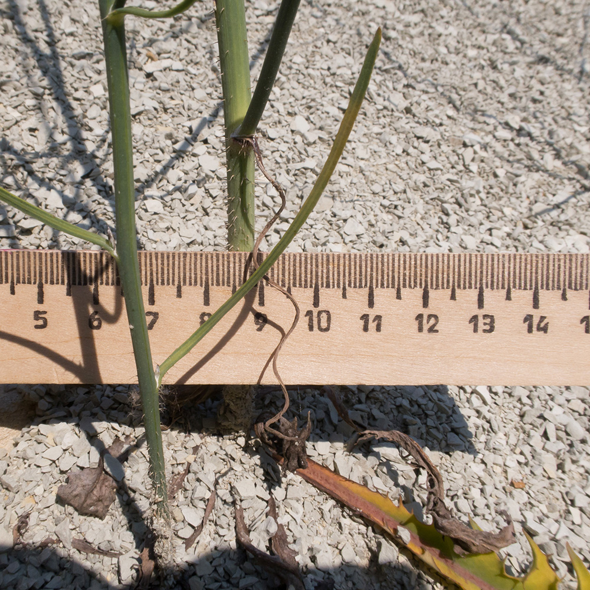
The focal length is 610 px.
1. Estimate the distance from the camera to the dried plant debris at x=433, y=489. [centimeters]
Along the camera's viewing axis, the dried plant debris at x=433, y=489 is 11.3 centimeters out.
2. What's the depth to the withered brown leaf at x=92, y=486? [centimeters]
The camera sees the withered brown leaf at x=92, y=486 at a depth of 11.4 centimeters.
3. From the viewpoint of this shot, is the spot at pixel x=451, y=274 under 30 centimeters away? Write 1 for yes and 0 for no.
1
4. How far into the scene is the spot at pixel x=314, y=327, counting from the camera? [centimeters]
The spot at pixel x=314, y=327 sits 11.6 centimeters from the camera.
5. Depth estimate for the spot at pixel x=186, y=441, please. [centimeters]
The spot at pixel x=186, y=441 lies at roughly 12.6 centimeters from the camera.
